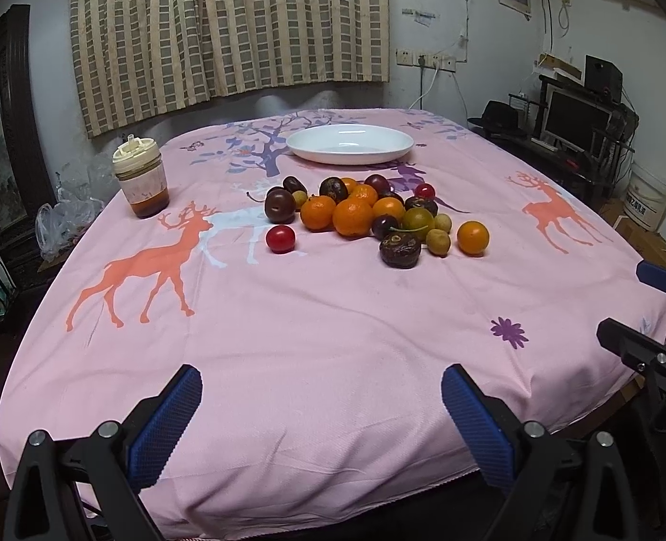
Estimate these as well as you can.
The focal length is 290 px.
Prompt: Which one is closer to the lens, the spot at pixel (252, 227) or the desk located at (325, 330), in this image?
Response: The desk located at (325, 330)

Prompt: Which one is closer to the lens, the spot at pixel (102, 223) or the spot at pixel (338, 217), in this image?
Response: The spot at pixel (338, 217)

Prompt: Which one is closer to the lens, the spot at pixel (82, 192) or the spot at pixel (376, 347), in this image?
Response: The spot at pixel (376, 347)

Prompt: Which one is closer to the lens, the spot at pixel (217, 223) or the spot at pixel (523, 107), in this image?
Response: The spot at pixel (217, 223)

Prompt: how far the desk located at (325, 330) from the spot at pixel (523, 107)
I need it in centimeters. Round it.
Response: 176 centimetres

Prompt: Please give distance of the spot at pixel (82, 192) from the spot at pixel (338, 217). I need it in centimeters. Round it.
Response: 140 centimetres

